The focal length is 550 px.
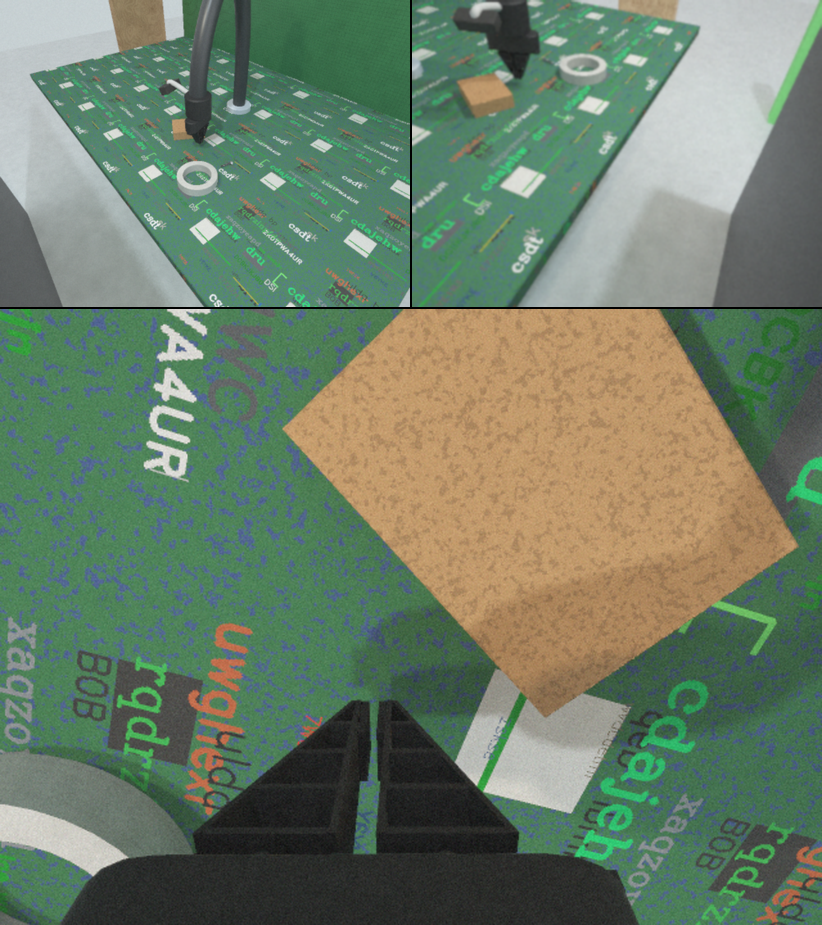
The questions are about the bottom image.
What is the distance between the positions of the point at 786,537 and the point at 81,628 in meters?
0.200

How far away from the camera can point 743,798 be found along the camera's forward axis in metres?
0.203

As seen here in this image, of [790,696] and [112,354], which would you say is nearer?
[112,354]

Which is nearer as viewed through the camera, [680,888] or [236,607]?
[236,607]

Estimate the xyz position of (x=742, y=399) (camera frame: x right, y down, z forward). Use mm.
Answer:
(90, -59, 147)

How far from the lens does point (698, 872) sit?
21.8 centimetres

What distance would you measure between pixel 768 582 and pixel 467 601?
0.332ft

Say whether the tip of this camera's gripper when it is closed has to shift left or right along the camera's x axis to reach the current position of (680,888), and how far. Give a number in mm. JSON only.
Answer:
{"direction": "right", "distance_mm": 120}

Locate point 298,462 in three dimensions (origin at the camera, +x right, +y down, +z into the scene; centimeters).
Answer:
(-3.1, -4.3, 15.2)

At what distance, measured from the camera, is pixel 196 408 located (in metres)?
0.146

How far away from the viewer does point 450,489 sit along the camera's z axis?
0.126m

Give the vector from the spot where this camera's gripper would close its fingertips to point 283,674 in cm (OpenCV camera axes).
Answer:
(-3.1, -1.4, 1.2)

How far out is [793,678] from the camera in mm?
182

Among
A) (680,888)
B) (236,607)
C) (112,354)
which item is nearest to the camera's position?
(112,354)

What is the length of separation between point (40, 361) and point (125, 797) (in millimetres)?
139

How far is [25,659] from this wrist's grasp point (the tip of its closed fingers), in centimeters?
11.5

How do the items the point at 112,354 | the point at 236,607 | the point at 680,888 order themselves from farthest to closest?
the point at 680,888, the point at 236,607, the point at 112,354

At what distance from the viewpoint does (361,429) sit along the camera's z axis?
0.121 metres

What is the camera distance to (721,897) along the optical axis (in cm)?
22.3

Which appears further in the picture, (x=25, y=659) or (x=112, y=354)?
(x=25, y=659)

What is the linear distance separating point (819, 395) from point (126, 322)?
183 mm

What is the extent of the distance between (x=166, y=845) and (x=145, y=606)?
0.089m

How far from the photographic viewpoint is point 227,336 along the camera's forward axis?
14.0cm

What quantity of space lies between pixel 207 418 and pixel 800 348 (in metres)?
0.158

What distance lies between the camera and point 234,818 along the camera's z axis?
0.115 meters

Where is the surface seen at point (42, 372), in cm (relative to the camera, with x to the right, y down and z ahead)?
(-9.6, -6.4, 14.2)
